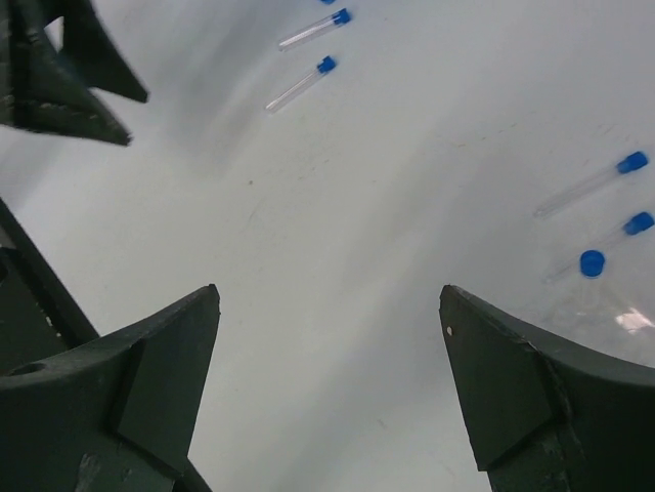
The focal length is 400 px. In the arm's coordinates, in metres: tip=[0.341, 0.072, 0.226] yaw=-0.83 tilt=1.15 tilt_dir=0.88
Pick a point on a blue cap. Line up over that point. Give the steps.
Blue cap: pixel (592, 260)
Spot straight below the gripper: (405, 323)
Gap right in the image ~ 0.122 m
Gap up in the image ~ 0.028 m
Image right, in the arm's axes = (cos(yaw), sin(yaw)) = (cos(-0.83), sin(-0.83)) = (0.675, -0.738)
Image up, in the arm's axes = (-sin(yaw), cos(yaw)) = (0.738, 0.675)
Move = gap right * image right + gap up * image up = 0.122 * (0.675, -0.738) + 0.028 * (0.738, 0.675) = (0.103, -0.071) m
Goal = tip + move = (0.341, 0.072) + (0.103, -0.071) = (0.444, 0.001) m
Distance to move = sqrt(0.103**2 + (-0.071)**2) = 0.125 m
Lined up to begin with (within 0.02 m)? 0.125 >= 0.02, so no
